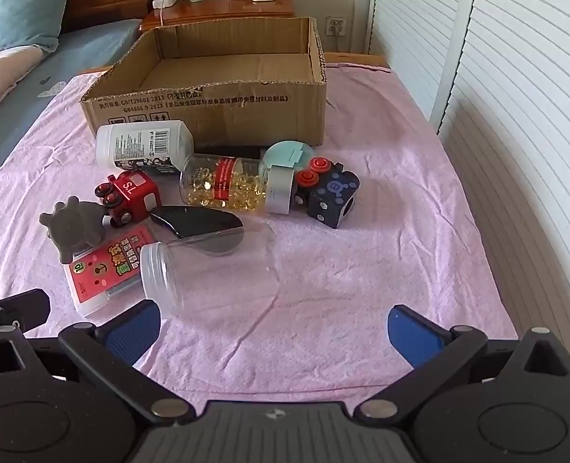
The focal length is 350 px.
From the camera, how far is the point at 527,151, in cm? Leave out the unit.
42.3
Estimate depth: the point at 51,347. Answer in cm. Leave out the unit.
7.4
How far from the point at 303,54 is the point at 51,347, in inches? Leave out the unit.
20.6
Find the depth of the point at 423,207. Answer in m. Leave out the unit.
0.305
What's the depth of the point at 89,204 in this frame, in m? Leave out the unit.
0.256
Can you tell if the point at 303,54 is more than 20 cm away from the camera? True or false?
True
